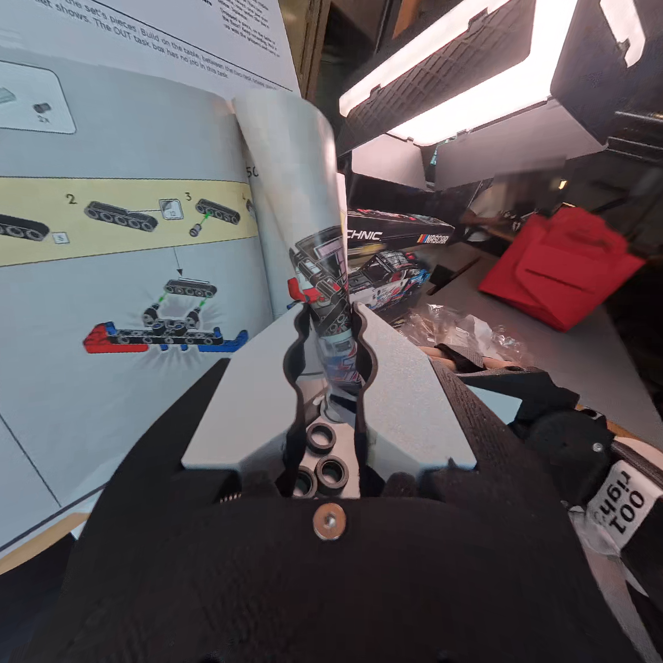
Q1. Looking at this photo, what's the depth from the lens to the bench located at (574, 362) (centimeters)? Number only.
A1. 74.8

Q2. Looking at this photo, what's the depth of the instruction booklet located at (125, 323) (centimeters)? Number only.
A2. 15.0

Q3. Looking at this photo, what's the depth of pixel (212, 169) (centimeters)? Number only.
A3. 16.8

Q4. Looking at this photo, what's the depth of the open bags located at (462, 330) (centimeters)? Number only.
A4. 60.4

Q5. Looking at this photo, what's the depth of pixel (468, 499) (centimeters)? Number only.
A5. 5.7

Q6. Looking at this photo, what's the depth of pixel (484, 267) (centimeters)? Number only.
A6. 130.7

